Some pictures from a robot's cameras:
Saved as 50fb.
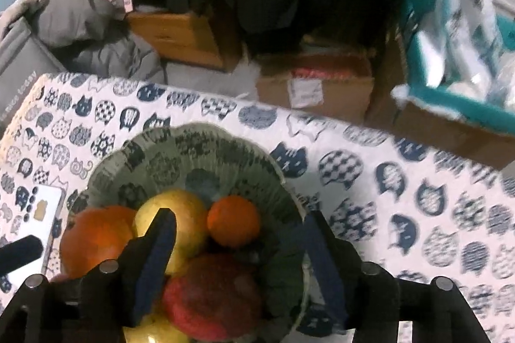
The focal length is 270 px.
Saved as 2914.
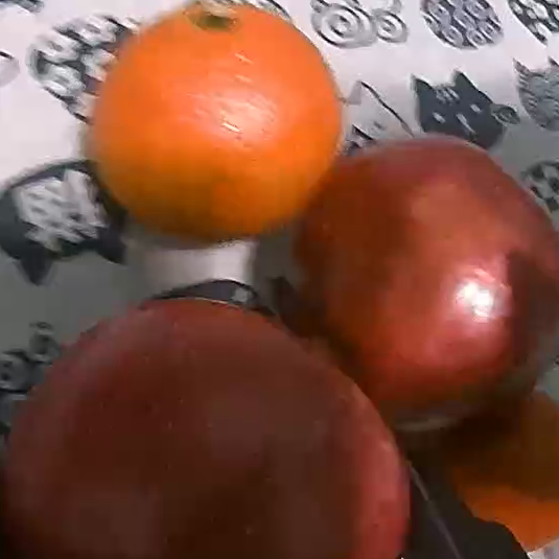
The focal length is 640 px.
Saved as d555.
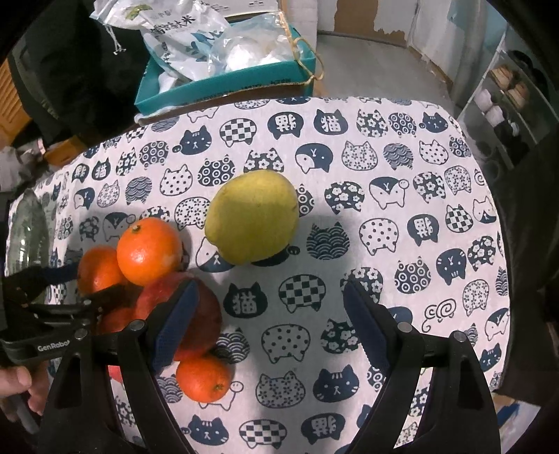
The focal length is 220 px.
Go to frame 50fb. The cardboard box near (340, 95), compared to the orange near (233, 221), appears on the right side in the image.
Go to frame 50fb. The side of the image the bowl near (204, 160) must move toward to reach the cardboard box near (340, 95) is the right.
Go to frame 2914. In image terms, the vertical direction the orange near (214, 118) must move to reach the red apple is down.
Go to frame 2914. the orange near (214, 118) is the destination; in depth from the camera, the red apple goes farther
